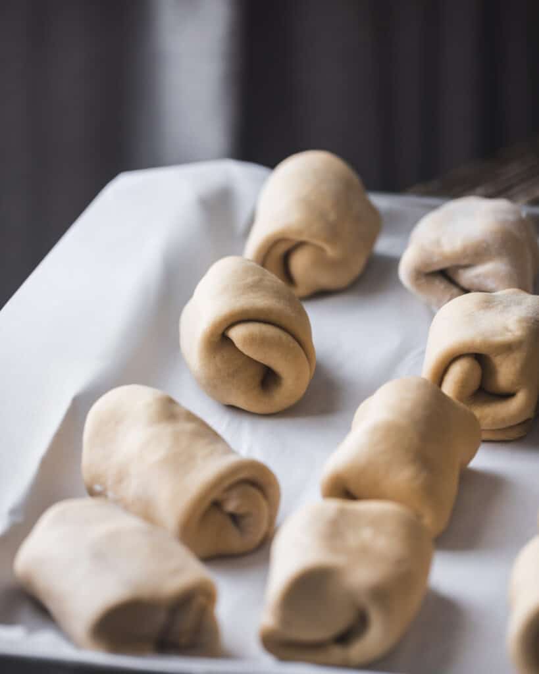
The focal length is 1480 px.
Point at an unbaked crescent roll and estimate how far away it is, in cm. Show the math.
Pixel: (117, 582)
Edges: (30, 535), (216, 632)
Size in pixels = √((216 - 30)² + (632 - 535)²) = 210 px
Real size ≈ 6.3 cm
Depth = focal length · real size / size in pixels = 1480 · 6.3 / 210 = 44.4 cm
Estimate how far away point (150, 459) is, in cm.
49.5
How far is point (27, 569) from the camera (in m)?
0.464
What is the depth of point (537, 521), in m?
0.513
